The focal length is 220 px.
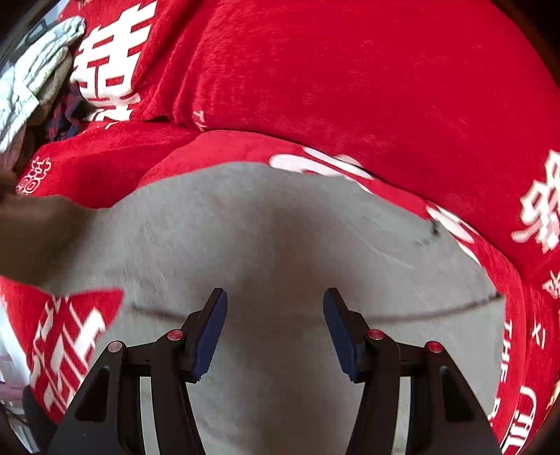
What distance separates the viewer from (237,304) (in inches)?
6.16

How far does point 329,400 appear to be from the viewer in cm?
12.2

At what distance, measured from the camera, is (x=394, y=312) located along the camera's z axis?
0.523 ft

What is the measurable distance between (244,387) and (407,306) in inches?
6.04

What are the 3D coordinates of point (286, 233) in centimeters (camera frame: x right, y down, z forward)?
(1.0, -0.5, 19.2)

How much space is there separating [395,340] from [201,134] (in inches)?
15.48

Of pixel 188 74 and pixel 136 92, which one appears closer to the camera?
pixel 188 74

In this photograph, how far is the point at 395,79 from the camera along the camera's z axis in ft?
0.472

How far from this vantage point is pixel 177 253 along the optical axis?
0.171 meters

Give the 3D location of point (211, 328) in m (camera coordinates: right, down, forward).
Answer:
(-0.029, 0.041, 0.090)

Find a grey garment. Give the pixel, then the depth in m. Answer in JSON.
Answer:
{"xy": [280, 245], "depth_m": 0.186}

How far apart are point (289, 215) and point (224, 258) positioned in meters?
0.073

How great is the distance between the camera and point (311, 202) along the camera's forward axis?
0.214 m

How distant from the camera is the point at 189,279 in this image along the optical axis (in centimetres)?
16.2

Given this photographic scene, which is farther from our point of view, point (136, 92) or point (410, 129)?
point (136, 92)

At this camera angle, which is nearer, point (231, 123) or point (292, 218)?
point (292, 218)

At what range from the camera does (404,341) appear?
0.478 ft

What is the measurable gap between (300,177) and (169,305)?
7.25 inches
